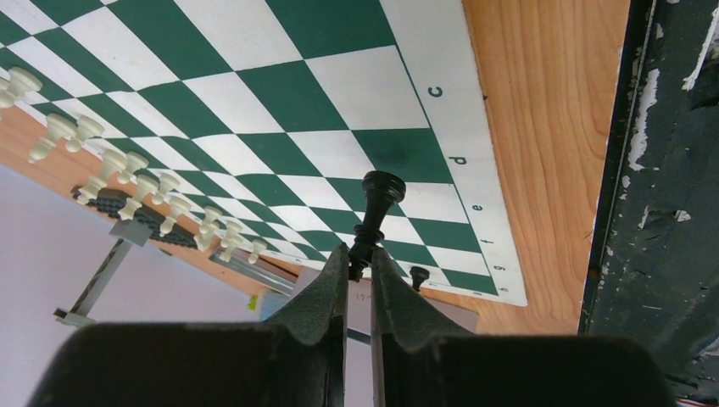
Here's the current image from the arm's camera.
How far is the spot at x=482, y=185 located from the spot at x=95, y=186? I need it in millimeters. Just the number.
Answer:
289
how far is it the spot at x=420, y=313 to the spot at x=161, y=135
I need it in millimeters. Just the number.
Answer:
217
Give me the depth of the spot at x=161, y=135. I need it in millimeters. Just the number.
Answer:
230
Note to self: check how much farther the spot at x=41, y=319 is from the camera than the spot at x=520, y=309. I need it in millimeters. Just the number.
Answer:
278
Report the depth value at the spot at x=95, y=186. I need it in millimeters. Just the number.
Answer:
283
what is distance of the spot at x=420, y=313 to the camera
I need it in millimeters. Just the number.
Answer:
80
